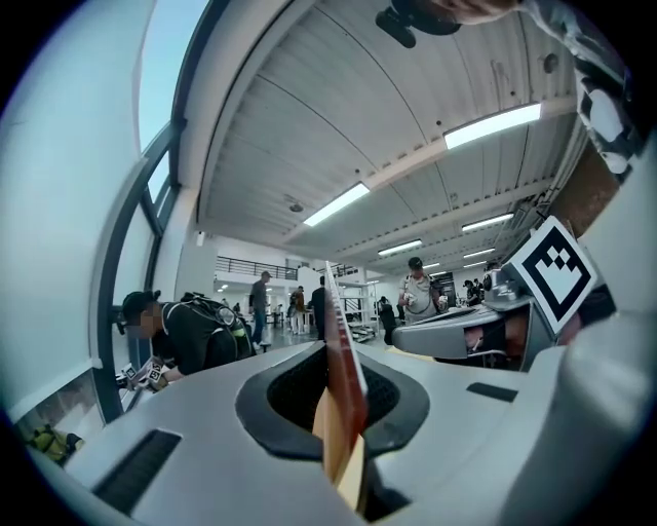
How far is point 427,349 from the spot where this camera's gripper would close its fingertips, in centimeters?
8.3

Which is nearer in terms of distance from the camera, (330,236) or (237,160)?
(237,160)

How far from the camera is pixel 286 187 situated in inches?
82.98

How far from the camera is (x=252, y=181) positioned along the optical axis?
6.274 ft

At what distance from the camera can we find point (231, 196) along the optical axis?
2142mm

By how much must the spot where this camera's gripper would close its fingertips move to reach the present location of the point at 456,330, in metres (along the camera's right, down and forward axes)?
(0.093, -0.004, -0.013)

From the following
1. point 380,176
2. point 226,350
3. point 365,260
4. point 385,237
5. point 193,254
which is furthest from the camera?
point 365,260

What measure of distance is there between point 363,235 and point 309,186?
2.092 metres

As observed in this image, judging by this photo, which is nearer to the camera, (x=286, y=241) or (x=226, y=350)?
(x=226, y=350)

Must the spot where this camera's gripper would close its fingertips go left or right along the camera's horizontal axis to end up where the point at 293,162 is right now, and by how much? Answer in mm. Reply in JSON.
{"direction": "left", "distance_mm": 434}

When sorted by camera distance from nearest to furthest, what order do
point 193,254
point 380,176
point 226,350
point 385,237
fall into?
point 226,350 < point 193,254 < point 380,176 < point 385,237

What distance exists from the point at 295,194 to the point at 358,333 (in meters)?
3.946

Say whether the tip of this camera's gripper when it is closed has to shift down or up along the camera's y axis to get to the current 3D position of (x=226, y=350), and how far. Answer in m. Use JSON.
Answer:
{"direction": "down", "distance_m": 0.482}

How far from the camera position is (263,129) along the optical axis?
1.227 m

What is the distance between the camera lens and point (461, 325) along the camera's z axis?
0.095 meters

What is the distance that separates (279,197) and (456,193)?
10.066 ft

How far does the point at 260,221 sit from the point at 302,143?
6.198 feet

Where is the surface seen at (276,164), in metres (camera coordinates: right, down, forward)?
(-0.637, -1.288, 1.697)

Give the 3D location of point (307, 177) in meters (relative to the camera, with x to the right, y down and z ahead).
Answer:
(-0.272, -1.232, 1.941)

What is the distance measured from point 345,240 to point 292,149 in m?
2.760

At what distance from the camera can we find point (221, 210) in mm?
2411

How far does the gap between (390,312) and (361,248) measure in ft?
6.503

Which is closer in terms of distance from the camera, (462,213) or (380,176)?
(380,176)

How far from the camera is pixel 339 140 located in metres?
1.419

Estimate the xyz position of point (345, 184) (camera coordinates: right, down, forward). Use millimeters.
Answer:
(263, -1212, 2103)

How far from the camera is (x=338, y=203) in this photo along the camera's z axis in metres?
1.983

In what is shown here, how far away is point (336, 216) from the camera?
115.52 inches
